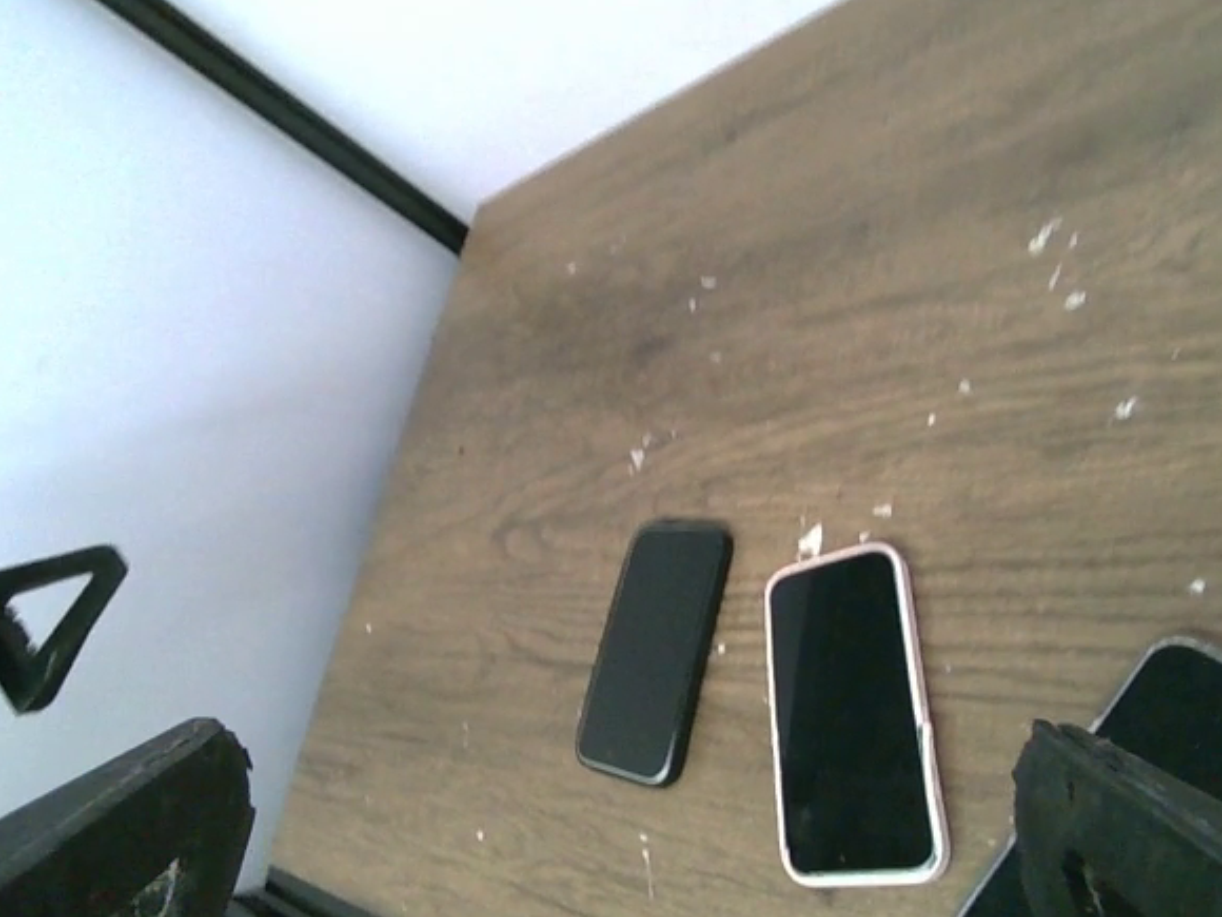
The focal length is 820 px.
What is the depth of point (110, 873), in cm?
7.2
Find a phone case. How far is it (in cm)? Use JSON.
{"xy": [885, 878], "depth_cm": 33.9}
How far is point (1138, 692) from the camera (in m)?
0.305
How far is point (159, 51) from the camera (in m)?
0.776
